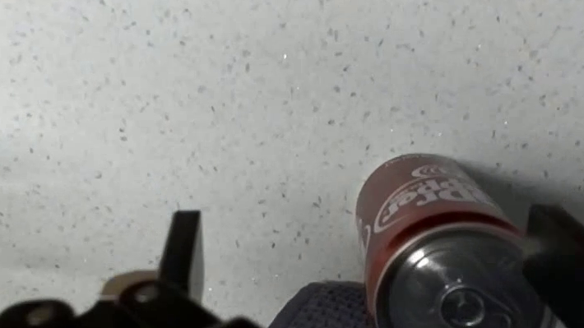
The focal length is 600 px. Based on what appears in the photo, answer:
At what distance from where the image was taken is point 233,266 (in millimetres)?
311

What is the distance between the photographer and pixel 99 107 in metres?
0.297

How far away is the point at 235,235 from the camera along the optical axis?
0.308 metres

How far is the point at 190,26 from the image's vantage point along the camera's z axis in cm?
28.9

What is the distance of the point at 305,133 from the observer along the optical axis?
0.974 ft

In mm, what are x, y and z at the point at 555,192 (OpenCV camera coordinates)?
(125, 14, 297)

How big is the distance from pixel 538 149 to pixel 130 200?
20.1cm

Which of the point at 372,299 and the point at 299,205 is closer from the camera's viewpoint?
the point at 372,299

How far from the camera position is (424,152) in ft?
0.971

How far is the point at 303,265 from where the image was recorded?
309 mm

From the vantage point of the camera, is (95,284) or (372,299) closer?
(372,299)

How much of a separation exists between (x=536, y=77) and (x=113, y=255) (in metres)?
0.226

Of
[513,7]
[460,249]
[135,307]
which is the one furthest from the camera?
[513,7]

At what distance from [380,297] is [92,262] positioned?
172 mm

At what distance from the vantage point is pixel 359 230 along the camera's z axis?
27.4 cm

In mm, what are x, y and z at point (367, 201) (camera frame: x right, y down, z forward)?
(34, 17, 275)

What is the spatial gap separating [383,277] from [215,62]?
0.458ft

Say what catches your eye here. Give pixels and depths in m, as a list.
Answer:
- can (427, 205): 0.225 m
